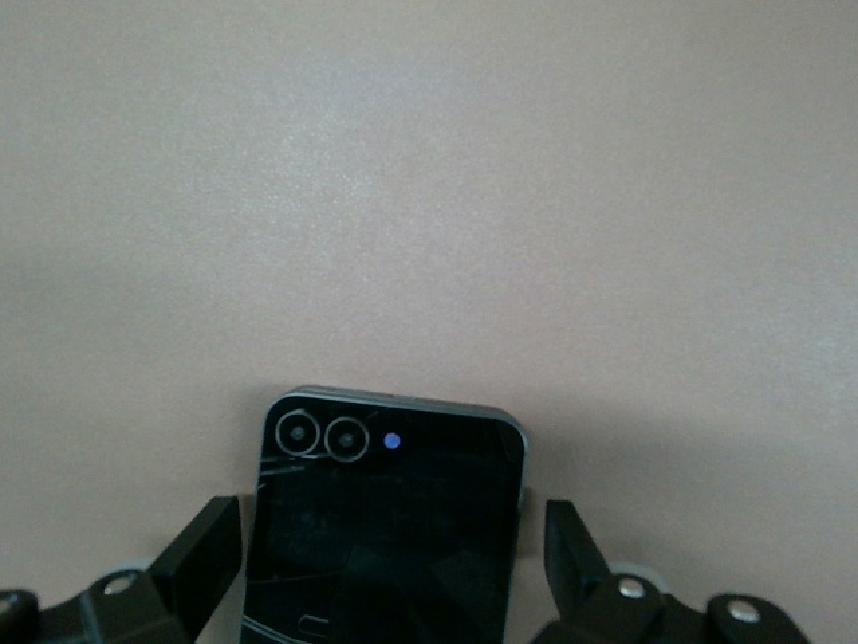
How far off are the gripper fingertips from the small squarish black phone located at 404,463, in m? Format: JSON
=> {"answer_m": 0.035}
